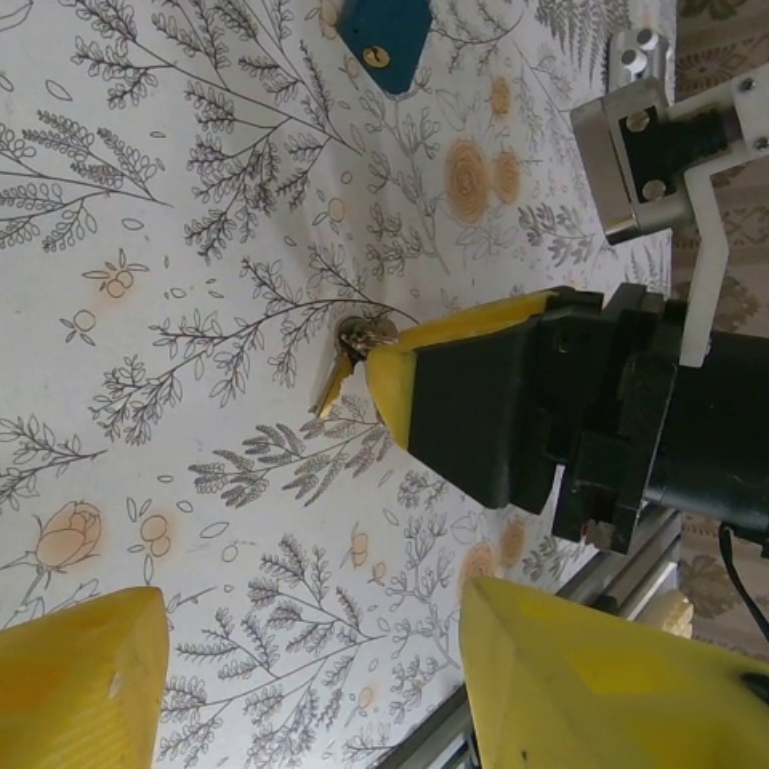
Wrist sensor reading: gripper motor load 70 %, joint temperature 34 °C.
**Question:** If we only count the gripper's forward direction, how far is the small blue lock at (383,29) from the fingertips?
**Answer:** Approximately 19.1 cm.

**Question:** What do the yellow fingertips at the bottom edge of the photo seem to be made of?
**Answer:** They seem to be made of yellow plastic or rubber.

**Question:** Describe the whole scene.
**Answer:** A robot arm with a black gripper and yellow fingertips is holding a small metallic object over a white surface printed with plants and orange flowers. Two more yellow fingertips show at the bottom edge, and a blue object with a brass-coloured circle on it lies near the top. Patterned fabric or wallpaper in brownish tones is visible along the right side.

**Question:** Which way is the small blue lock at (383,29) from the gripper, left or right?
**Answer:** Right.

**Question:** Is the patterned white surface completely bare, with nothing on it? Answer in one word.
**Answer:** No

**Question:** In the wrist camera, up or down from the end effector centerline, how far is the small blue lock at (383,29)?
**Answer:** Up 9.0 cm.

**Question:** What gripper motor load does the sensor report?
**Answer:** The gripper motor load is reported as 70 %.

